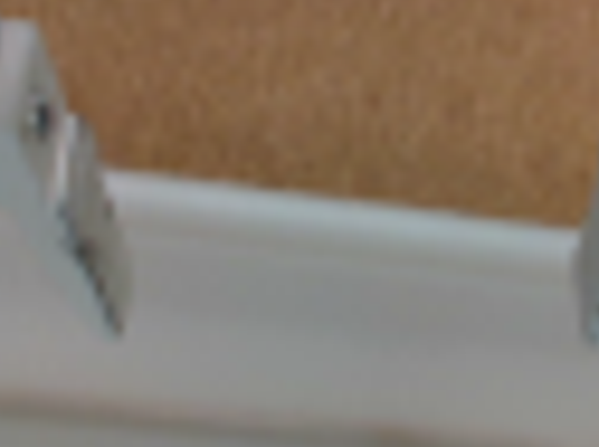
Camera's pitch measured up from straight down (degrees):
38 deg
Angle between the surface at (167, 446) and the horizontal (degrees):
1 deg
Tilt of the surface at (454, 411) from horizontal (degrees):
80 deg
